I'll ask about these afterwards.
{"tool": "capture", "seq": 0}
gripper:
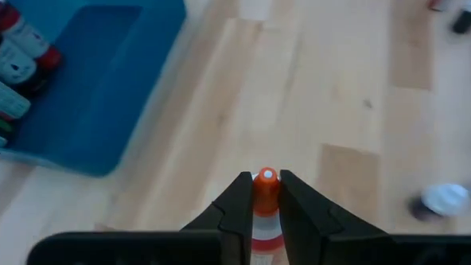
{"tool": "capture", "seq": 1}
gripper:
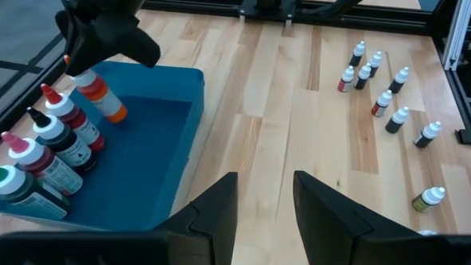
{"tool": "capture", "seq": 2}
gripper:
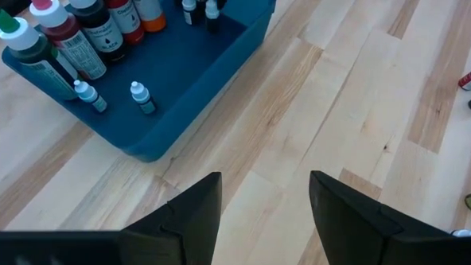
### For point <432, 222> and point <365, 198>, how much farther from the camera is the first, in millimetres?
181 millimetres

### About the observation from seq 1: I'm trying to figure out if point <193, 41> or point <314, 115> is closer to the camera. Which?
Point <314, 115>

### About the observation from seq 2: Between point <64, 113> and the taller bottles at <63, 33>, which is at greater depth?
Point <64, 113>

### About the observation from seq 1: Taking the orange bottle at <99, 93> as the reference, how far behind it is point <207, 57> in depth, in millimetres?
161 millimetres

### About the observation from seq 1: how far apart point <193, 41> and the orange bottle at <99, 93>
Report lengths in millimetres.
264 millimetres

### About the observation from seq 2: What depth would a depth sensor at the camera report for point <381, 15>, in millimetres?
384 millimetres

